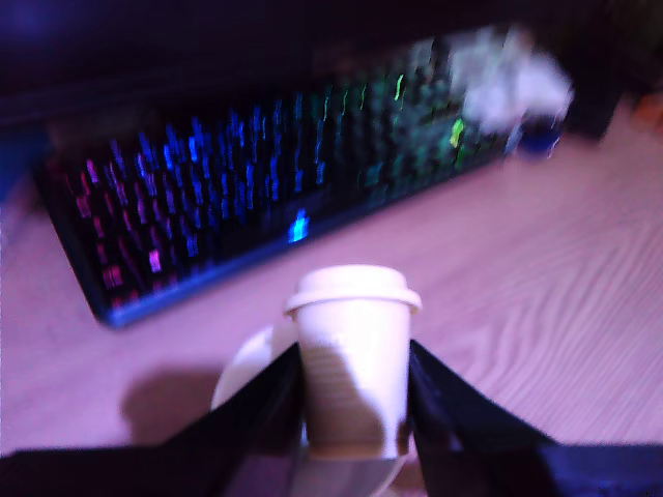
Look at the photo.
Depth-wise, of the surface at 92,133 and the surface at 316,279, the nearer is the surface at 316,279.
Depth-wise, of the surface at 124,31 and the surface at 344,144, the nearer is the surface at 124,31.
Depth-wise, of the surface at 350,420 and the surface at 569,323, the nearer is the surface at 350,420.
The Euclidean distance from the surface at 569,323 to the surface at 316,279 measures 10.9 inches.
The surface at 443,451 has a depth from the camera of 3.6 inches.
